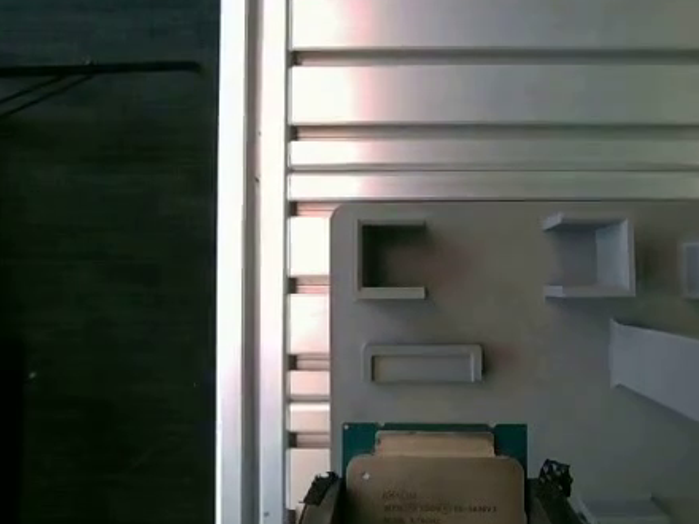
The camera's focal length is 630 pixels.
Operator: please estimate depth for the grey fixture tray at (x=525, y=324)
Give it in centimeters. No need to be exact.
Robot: 31 cm.
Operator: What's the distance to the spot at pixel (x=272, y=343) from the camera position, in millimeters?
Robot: 330 mm.
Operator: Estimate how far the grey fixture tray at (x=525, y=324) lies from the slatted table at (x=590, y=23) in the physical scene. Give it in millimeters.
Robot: 160 mm.
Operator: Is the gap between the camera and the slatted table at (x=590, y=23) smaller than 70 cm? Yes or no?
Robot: Yes.
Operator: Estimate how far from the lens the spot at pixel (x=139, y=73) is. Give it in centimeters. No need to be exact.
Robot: 120 cm.
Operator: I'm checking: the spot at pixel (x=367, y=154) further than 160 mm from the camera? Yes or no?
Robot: Yes.
